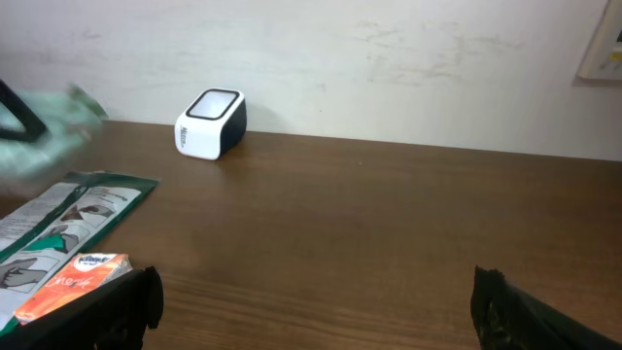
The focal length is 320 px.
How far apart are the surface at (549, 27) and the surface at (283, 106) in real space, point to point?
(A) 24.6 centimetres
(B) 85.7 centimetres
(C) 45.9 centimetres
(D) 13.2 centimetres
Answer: (C) 45.9 centimetres
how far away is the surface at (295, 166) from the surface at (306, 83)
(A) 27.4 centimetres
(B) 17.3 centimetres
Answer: (B) 17.3 centimetres
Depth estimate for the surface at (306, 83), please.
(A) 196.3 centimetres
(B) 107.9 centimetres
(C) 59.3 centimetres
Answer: (C) 59.3 centimetres
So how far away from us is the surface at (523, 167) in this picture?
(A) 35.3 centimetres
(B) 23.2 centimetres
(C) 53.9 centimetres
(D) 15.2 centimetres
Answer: (C) 53.9 centimetres
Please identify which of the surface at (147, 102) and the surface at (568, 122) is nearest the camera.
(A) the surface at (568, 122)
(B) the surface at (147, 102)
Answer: (A) the surface at (568, 122)
